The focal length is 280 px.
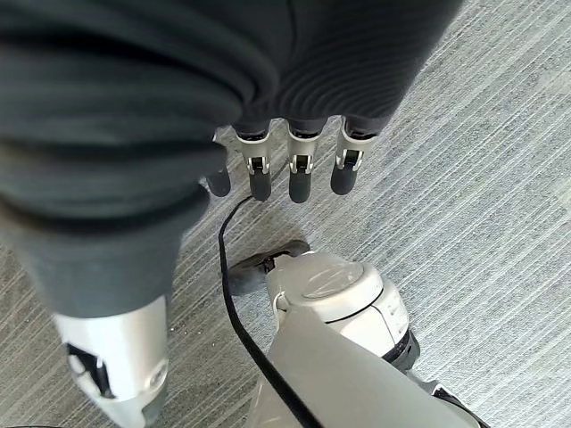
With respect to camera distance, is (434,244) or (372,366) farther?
(434,244)

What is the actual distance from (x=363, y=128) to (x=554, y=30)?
2.235ft

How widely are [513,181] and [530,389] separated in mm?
449

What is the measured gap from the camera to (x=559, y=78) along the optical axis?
0.507m

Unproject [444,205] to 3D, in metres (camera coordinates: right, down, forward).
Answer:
(0.340, -0.047, 0.550)

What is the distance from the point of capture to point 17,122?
3.9 cm

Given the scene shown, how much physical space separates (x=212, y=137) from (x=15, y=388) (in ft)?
2.812

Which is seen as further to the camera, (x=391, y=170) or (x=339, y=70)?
(x=391, y=170)

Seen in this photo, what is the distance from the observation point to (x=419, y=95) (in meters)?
0.521

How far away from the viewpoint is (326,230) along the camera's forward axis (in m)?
0.561

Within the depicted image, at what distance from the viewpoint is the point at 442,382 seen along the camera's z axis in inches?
23.55

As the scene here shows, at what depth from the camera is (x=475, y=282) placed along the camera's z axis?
0.569 metres

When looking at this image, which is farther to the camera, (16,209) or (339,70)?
(339,70)

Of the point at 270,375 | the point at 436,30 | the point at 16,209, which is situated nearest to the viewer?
the point at 16,209

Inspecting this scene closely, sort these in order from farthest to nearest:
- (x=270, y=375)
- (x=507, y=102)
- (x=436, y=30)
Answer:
(x=507, y=102) > (x=270, y=375) > (x=436, y=30)

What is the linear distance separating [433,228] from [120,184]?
2.024ft

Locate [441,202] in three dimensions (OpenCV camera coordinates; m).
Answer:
(0.333, -0.052, 0.550)

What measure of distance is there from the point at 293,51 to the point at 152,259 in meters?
0.054

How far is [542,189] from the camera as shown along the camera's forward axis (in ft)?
1.768

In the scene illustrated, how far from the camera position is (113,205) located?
0.156 feet

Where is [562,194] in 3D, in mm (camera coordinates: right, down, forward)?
(568, -68, 539)

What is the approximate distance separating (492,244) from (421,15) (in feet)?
2.126

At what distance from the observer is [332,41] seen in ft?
0.205
